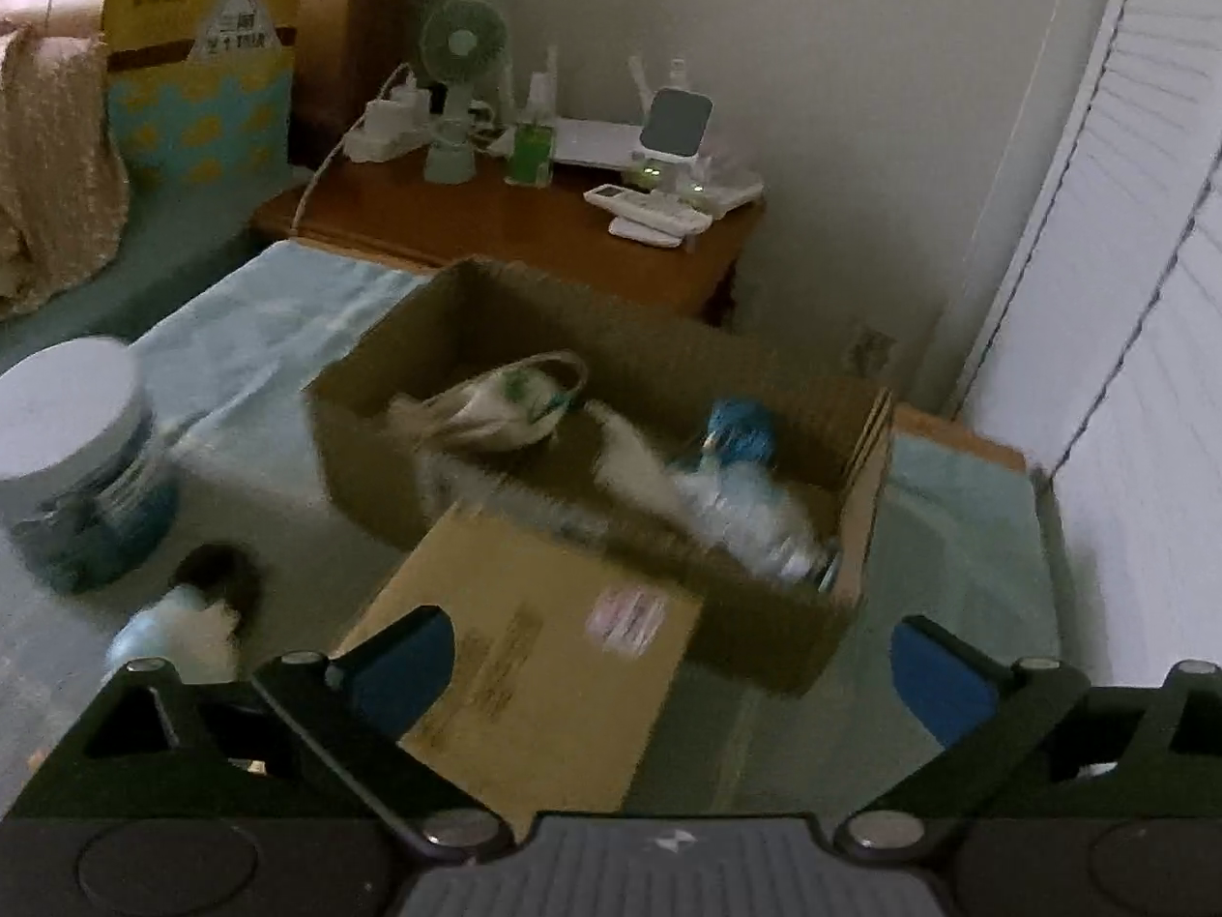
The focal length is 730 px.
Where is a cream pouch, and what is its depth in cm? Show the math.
Pixel: (498, 409)
Edge pixels: (480, 374), (503, 451)
Span in the image = √((503 − 480)² + (451 − 374)²) = 80 px
Real span ≈ 3.4 cm
Distance from the camera = focal length × real span ÷ span in the image = 730 × 3.4 ÷ 80 = 31.0 cm
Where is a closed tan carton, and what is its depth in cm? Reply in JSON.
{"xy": [527, 680], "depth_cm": 19.4}
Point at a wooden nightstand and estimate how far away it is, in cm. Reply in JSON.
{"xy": [517, 225], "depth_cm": 68.4}
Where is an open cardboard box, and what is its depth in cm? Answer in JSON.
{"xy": [595, 332], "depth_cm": 35.3}
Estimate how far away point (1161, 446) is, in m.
0.310
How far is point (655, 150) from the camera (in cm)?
68.2
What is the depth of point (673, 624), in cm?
22.0
